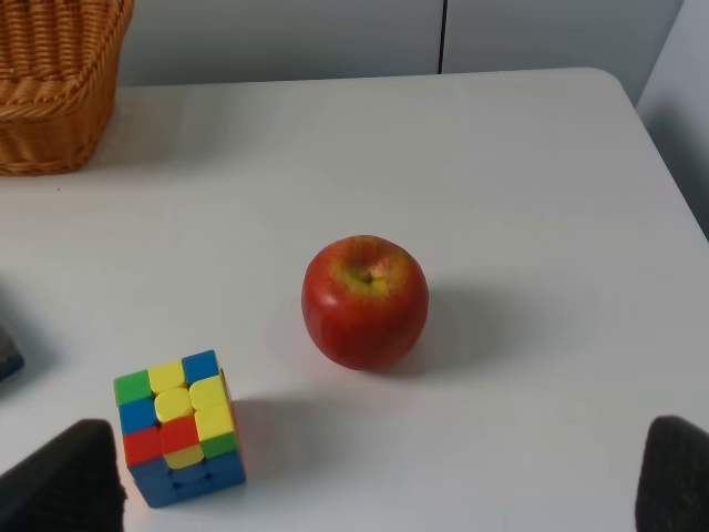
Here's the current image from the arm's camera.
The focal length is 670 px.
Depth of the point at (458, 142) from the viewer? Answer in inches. about 23.0 inches
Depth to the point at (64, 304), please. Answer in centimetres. about 46.5 centimetres
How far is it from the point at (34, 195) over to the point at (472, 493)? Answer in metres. about 0.392 metres
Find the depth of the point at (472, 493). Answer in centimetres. about 39.0 centimetres
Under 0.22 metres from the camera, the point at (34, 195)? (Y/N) N
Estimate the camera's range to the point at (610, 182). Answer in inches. about 22.0 inches
